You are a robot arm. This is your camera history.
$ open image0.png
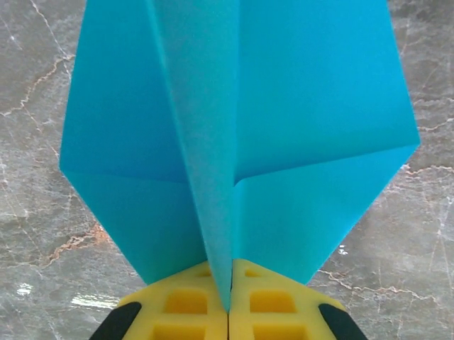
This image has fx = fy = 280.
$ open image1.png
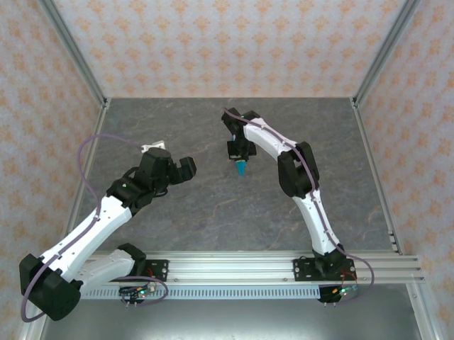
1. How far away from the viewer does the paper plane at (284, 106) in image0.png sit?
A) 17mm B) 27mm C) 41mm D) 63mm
D
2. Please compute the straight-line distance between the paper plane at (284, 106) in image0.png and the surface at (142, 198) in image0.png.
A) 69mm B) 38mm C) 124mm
B
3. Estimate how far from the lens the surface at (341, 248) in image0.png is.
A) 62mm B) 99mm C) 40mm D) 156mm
B
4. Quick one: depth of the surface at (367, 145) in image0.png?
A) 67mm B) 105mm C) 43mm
A
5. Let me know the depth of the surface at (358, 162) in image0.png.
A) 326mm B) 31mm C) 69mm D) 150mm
C
